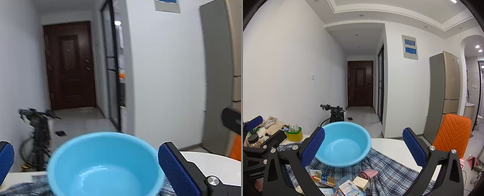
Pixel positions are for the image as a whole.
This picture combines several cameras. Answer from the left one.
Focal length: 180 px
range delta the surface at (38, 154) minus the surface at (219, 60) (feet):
-1.5
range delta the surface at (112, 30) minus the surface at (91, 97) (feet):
-5.3
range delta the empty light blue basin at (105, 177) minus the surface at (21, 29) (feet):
-4.8
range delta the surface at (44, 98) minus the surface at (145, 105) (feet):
4.9
